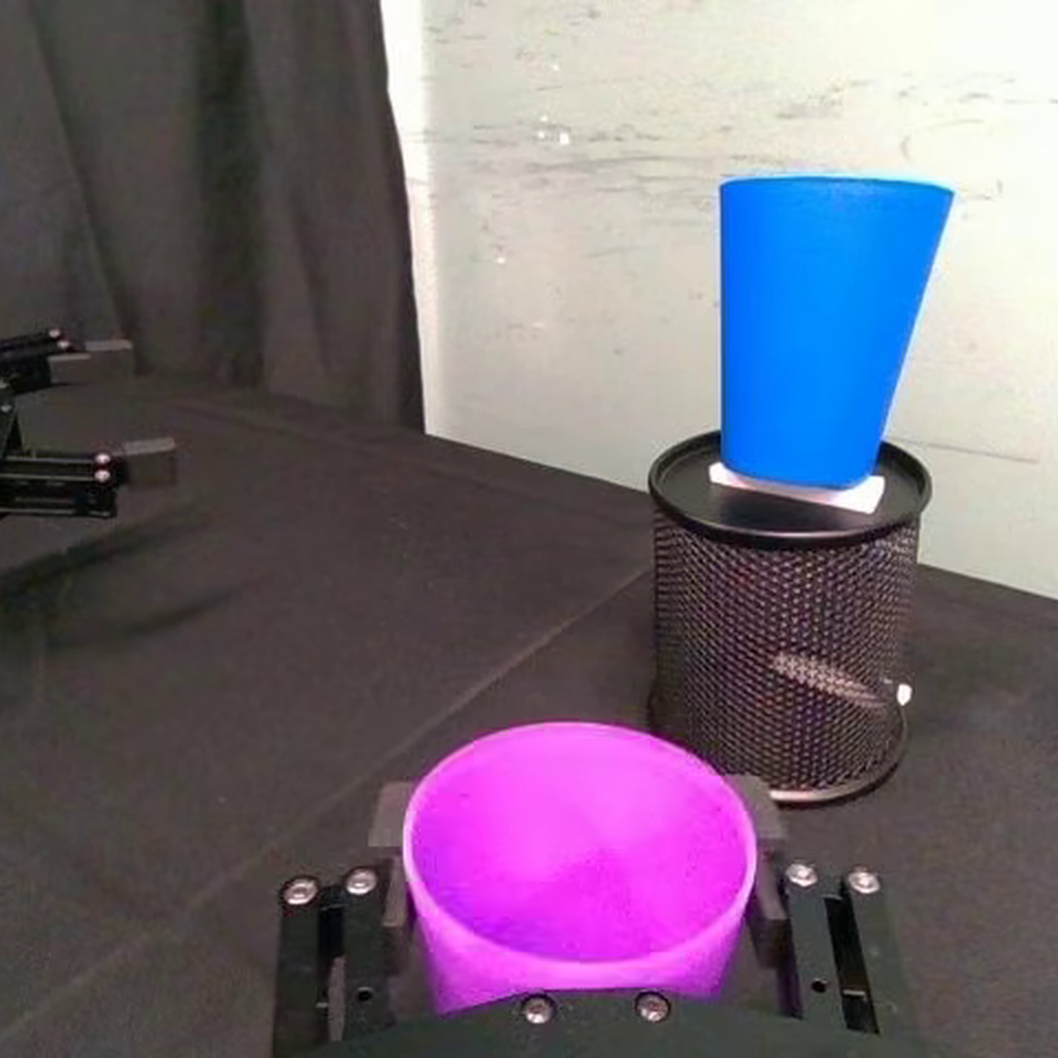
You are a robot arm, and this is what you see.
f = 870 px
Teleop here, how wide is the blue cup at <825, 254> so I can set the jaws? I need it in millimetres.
50
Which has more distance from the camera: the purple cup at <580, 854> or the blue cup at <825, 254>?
blue cup
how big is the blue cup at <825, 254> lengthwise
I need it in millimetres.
83
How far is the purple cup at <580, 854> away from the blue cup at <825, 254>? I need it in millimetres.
160
